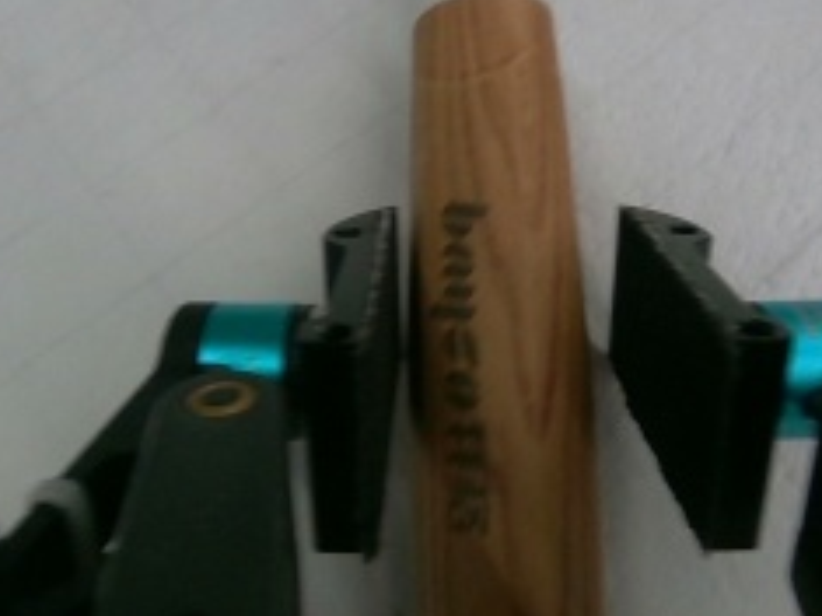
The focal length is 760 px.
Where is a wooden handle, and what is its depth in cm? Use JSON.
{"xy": [508, 526], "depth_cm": 7.7}
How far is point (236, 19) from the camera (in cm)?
13.3
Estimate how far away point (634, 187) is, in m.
0.12
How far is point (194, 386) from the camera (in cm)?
6.8
